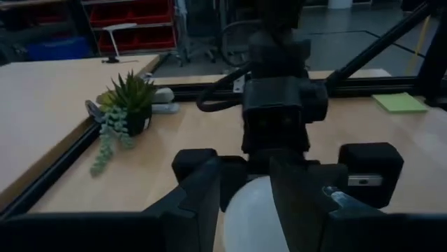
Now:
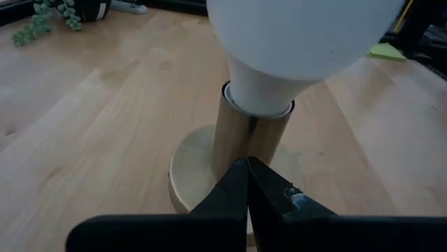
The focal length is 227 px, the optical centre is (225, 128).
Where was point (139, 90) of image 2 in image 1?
hidden
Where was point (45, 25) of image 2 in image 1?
[108, 150]
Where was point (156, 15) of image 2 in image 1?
[187, 111]
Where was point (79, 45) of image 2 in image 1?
[135, 165]
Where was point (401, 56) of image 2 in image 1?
[422, 107]
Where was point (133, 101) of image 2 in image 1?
hidden
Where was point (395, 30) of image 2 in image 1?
[412, 74]
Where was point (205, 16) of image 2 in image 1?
[228, 100]
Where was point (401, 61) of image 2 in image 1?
[424, 112]
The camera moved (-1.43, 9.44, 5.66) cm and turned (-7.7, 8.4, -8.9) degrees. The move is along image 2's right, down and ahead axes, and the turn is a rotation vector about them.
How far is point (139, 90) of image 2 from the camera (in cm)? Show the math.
In image 1: hidden, so can't triangulate
Depth by eye: about 24.0 cm
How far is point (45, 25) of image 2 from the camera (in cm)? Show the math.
In image 1: (108, 150)
Lens distortion: small
Corrected for the turn = (108, 150) rotated by (7.7, -8.4, 8.9) degrees = (62, 97)
Shift in y = 97 - 25 = 72 px
Pixels from centre = 97 - 128 = -31 px
Depth = (focal length * move down - pixels from centre * move ahead) / shift = (227 * 9.44 - (-31) * 5.66) / 72 = (2142.88 - (-175.46)) / 72 = 2318.34 / 72 = 32.2 cm
